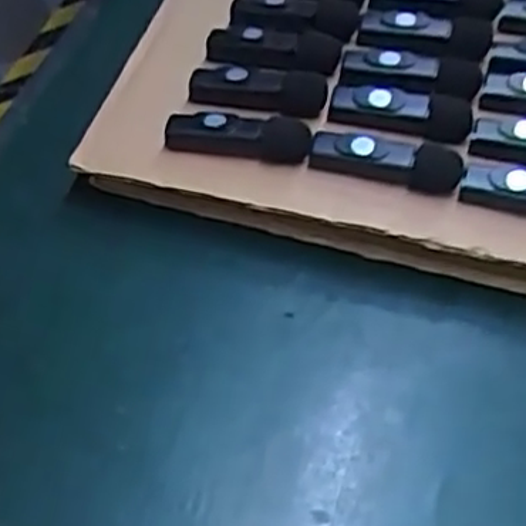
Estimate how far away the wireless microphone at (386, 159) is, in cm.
36.4
